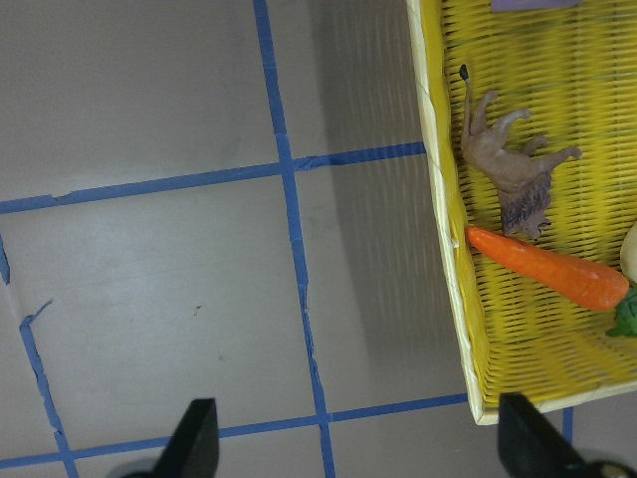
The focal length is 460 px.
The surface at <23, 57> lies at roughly 0.343 m from the camera.
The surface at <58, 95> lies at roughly 0.350 m from the camera.
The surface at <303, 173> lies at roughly 0.373 m from the camera.
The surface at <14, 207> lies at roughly 0.371 m from the camera.
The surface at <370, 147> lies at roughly 0.370 m from the camera.
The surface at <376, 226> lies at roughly 0.387 m from the camera.
